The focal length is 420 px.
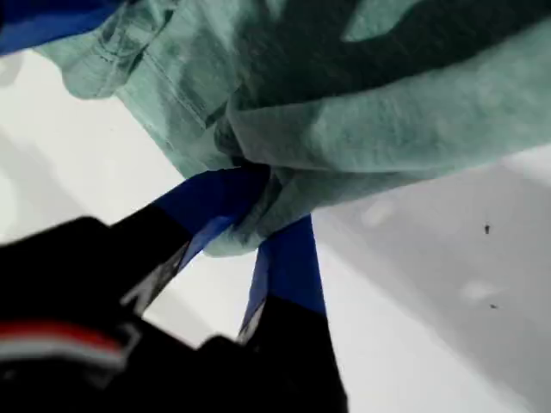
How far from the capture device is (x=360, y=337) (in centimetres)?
15.4

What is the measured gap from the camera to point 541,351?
5.01 inches

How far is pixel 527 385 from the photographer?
13.7cm

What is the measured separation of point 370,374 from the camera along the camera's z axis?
16.3 centimetres

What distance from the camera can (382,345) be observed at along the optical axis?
0.151 metres

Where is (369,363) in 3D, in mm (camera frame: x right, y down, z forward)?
(36, 59, 160)

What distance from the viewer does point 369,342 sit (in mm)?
153

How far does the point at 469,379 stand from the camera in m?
0.145

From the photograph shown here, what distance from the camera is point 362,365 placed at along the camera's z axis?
16.2 centimetres

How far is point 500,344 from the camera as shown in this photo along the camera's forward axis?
13.1 cm
